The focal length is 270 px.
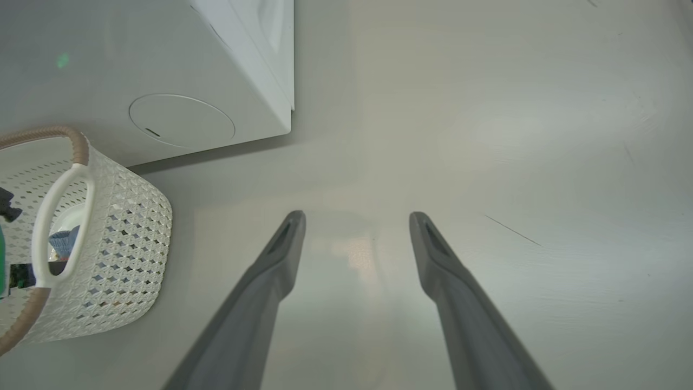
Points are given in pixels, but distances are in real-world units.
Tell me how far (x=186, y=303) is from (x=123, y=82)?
0.852 ft

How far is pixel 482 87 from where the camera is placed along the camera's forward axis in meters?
0.37

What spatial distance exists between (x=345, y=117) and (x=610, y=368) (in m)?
0.41

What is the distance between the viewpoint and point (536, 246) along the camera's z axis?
281 millimetres

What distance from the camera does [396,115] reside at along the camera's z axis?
1.243 feet

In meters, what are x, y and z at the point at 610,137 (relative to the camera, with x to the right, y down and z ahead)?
(0.321, -0.092, 0.306)

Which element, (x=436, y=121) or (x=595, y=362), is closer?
(x=595, y=362)

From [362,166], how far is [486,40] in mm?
273

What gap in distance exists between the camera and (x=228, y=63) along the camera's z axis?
0.25 metres

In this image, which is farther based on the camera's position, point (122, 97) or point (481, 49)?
point (481, 49)

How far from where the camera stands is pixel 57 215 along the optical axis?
1.298ft

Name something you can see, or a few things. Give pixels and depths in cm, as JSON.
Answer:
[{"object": "basket", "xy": [124, 244], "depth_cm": 29.1}, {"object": "big white washing machine", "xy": [163, 59], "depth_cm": 23.8}]

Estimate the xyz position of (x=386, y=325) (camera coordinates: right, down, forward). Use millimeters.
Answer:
(46, 120, 285)

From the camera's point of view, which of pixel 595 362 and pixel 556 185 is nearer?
pixel 595 362

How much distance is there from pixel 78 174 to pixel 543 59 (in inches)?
22.39

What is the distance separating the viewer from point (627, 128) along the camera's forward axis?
30.6 centimetres

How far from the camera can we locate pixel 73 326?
252mm

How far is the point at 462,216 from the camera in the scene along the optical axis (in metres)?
0.31
